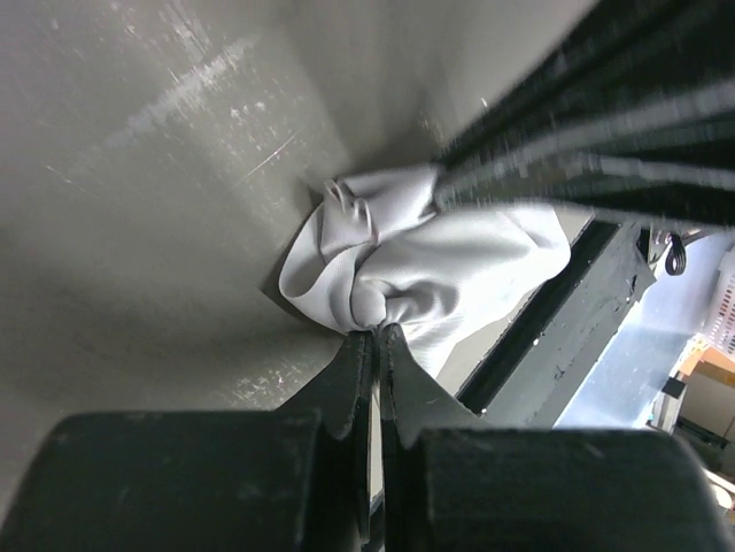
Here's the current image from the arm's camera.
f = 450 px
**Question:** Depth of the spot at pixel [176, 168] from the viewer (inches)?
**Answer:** 3.7

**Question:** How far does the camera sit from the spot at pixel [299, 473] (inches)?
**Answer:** 1.3

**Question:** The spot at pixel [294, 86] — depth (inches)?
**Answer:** 4.1

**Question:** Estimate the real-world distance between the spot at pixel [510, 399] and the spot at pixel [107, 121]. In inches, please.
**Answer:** 10.0

